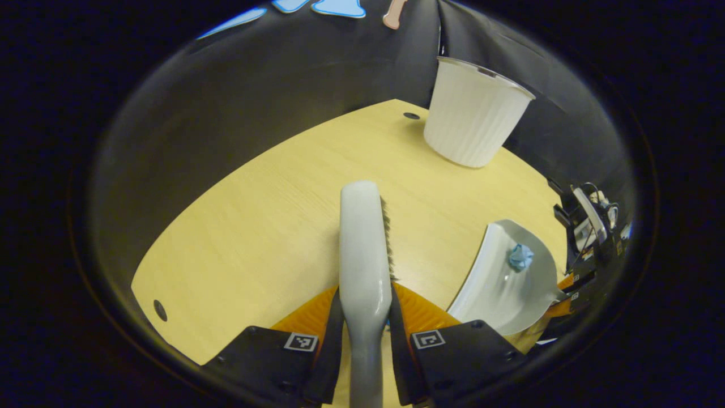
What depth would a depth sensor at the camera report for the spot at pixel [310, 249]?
255 mm
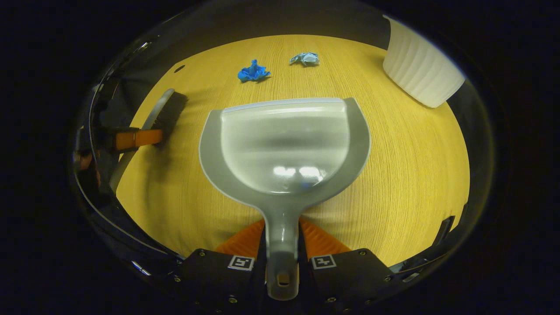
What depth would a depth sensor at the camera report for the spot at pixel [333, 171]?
143 mm
